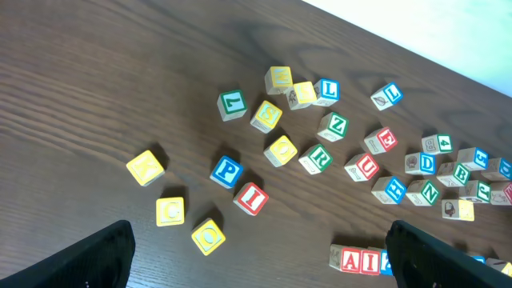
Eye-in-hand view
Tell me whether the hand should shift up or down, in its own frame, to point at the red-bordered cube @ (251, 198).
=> Down
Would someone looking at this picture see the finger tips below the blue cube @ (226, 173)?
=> Yes
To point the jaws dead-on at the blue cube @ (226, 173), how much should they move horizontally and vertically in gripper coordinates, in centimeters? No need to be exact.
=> 4 centimeters left, 10 centimeters down
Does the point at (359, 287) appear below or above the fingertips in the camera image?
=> Below
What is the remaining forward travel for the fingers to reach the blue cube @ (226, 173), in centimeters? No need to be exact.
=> About 20 centimeters
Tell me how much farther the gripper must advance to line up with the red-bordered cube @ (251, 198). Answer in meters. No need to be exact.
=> About 0.19 meters
